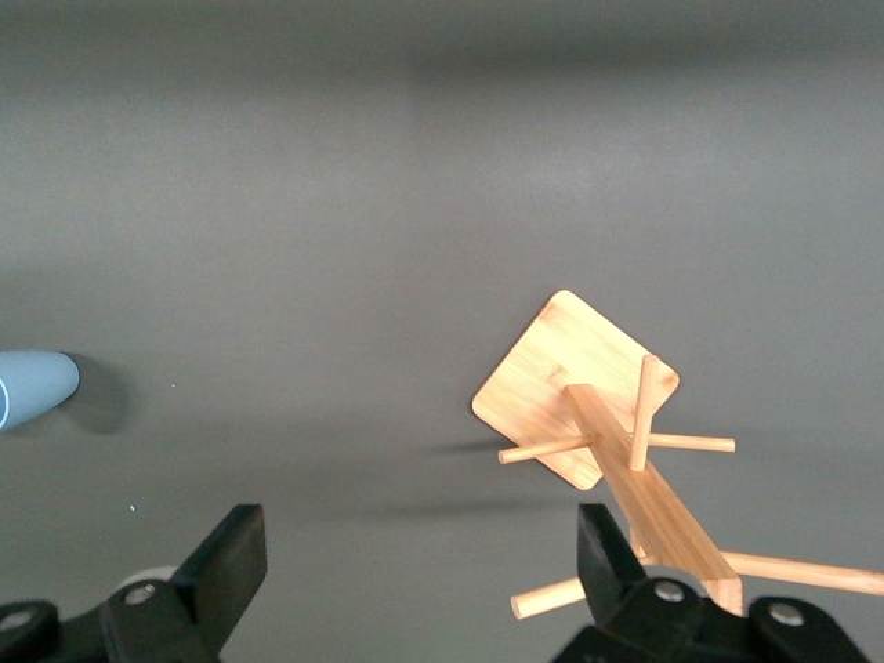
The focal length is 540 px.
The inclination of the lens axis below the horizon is 81°.
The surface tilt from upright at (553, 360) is 90°.
